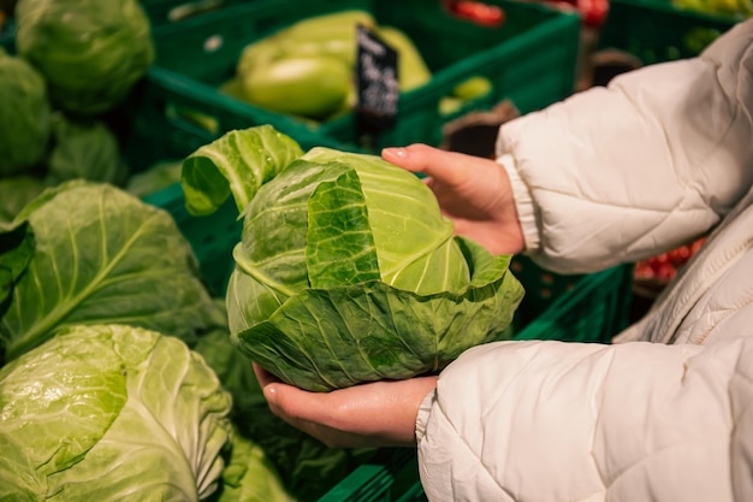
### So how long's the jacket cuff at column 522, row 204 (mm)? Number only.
80

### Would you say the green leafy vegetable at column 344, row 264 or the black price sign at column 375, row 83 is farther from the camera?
black price sign

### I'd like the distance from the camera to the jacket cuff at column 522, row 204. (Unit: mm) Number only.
861

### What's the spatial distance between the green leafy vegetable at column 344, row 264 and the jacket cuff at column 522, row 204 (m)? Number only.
0.232

